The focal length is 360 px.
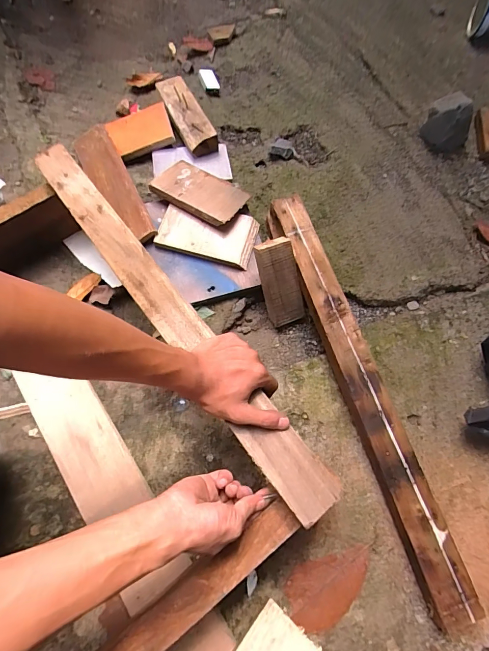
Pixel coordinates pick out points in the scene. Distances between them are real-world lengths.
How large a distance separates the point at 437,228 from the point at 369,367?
0.40m

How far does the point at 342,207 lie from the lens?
0.80m

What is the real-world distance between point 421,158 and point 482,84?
0.33m

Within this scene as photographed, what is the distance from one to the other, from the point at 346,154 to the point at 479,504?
2.477ft

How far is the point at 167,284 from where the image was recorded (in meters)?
0.52

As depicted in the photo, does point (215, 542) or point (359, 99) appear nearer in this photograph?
point (215, 542)

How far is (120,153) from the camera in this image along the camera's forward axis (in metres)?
0.83

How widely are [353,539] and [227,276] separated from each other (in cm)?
48.5

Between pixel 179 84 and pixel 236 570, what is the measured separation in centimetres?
94.3

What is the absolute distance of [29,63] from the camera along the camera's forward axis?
3.215ft

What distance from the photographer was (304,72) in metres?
0.98

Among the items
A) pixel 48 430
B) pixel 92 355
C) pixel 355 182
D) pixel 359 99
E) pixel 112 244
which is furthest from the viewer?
pixel 359 99

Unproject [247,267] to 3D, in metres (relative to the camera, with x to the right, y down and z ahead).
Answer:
(0.006, -0.114, 0.715)

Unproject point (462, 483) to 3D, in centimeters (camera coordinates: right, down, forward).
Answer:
(34.3, 25.0, 57.0)

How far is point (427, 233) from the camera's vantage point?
771mm

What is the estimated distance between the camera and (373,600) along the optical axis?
0.51m

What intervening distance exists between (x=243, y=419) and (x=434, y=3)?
1377 mm

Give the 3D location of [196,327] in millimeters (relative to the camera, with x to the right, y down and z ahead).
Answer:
(-64, 3, 486)

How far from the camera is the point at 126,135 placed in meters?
0.83

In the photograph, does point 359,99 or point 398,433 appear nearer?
point 398,433

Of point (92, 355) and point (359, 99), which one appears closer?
point (92, 355)

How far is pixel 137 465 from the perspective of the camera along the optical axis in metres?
0.59

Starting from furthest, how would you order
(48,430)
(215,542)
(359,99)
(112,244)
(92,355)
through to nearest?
(359,99) → (48,430) → (112,244) → (215,542) → (92,355)
